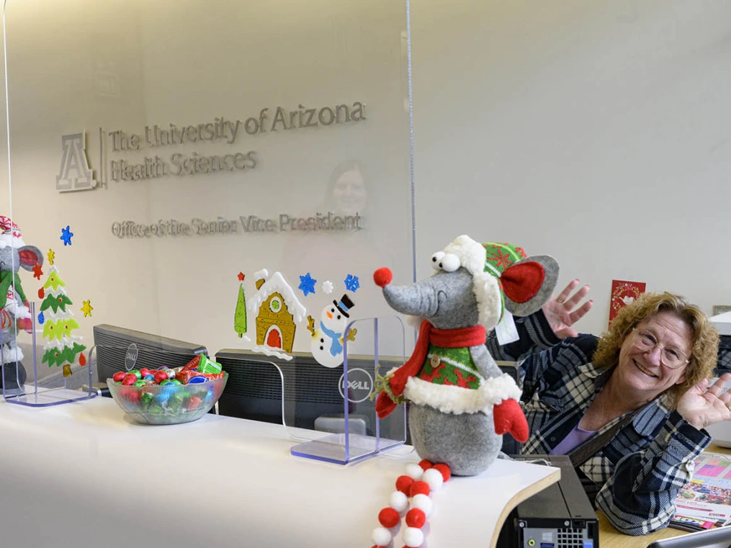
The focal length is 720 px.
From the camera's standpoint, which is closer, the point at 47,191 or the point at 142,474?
the point at 142,474

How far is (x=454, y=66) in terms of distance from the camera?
3437 millimetres

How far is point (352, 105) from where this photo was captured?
1.27 metres

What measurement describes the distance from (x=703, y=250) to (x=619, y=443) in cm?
140

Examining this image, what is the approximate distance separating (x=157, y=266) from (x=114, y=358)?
276mm

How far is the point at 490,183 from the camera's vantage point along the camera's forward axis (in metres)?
3.34

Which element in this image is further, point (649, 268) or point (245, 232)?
point (649, 268)

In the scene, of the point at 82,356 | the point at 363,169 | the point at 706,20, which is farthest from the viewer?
the point at 706,20

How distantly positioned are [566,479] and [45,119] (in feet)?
5.44

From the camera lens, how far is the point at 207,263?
1565 millimetres

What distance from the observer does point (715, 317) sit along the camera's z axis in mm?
2503

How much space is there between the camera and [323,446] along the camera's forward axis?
4.16 ft

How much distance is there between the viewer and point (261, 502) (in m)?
1.10

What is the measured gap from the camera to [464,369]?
998 millimetres

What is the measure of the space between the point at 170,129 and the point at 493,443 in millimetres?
1068

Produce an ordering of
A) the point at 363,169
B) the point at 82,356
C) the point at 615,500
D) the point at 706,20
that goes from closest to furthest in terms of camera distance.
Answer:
1. the point at 363,169
2. the point at 615,500
3. the point at 82,356
4. the point at 706,20

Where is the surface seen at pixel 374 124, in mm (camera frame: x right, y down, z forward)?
(15, -260, 1243)

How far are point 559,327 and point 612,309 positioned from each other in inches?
47.6

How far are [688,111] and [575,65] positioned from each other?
510 mm

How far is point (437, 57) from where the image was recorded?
11.5 feet

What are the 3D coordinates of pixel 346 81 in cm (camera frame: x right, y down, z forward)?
(-3, -34, 128)

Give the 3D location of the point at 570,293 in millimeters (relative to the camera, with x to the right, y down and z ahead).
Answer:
(534, 51, 1870)

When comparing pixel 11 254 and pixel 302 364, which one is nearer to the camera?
pixel 302 364
